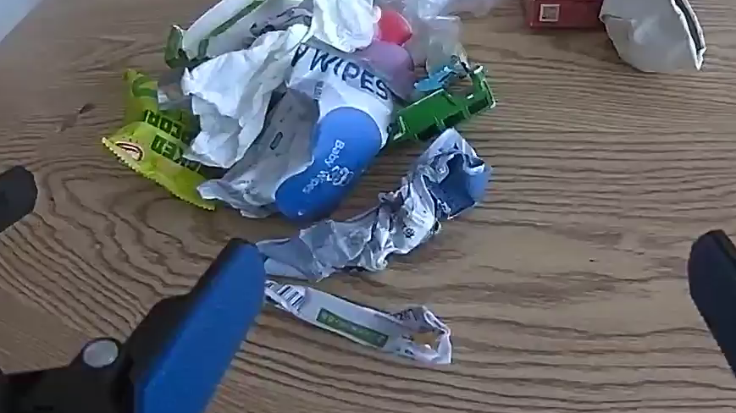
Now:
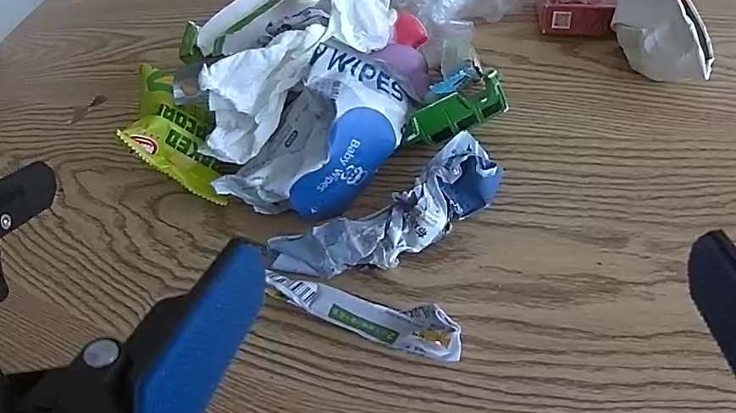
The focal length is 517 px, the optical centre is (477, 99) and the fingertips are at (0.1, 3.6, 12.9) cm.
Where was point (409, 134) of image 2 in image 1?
[395, 133]
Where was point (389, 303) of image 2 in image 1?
[378, 306]
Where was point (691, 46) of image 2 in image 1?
[682, 36]
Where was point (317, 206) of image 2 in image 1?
[303, 208]
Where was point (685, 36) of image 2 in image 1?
[676, 27]
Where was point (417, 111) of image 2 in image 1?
[403, 109]
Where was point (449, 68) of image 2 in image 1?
[434, 64]
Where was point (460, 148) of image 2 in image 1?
[446, 146]
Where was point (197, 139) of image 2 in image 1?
[182, 144]
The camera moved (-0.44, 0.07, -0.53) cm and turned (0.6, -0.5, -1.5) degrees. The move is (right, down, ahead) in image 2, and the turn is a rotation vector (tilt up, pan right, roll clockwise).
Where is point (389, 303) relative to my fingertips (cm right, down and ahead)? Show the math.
Same point in image 1: (378, 306)
Lens distortion: too large to triangulate
Depth by eye ≈ 23.2 cm
Right of the camera ≈ -4.2 cm
Down from the camera ≈ 9.8 cm
Offset = (right, down, depth) - fingertips = (-4.2, 9.8, 23.2) - (0.1, 3.6, 12.9) = (-4.3, 6.2, 10.3) cm
Between the fingers? no
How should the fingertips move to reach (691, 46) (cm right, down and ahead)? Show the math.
Same point in image 1: (682, 36)
Lens distortion: small
Corrected for the turn = (682, 36) rotated by (-0.6, 0.5, 1.5) degrees = (689, 47)
Shift in x = 689 - 691 = -2 px, too small to triangulate
Depth by eye ≈ 30.3 cm
Right of the camera ≈ 13.4 cm
Down from the camera ≈ -3.4 cm
Offset = (right, down, depth) - fingertips = (13.4, -3.4, 30.3) - (0.1, 3.6, 12.9) = (13.3, -7.0, 17.4) cm
Between the fingers? no
